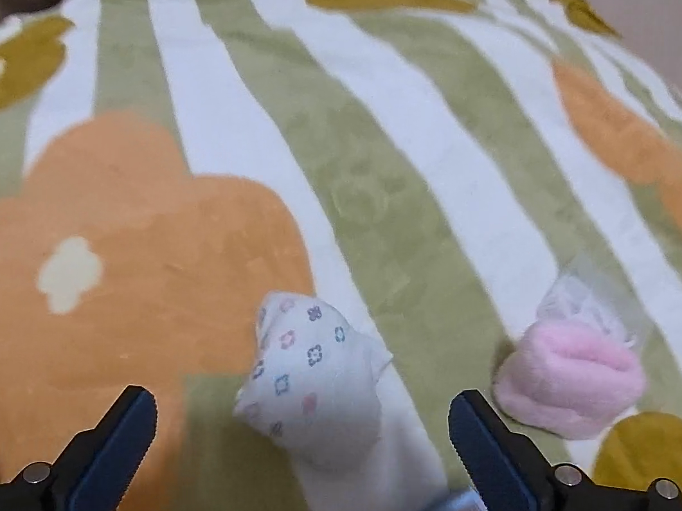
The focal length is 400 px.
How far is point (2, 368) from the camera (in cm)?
16.7
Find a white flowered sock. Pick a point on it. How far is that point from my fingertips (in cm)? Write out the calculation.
Where the fingertips would meet: at (304, 387), depth ≈ 13.1 cm
White flowered sock: at (309, 389), depth ≈ 14.7 cm
Ahead = object depth - fingertip depth = 14.7 - 13.1 = 1.6 cm
Right of the fingertips ≈ 0.2 cm
Down from the fingertips ≈ 0.6 cm
Straight-line distance = √(ahead² + right² + down²) = √(1.6² + 0.2² + 0.6²) = 1.7 cm
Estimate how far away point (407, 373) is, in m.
0.188
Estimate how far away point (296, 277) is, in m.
0.209
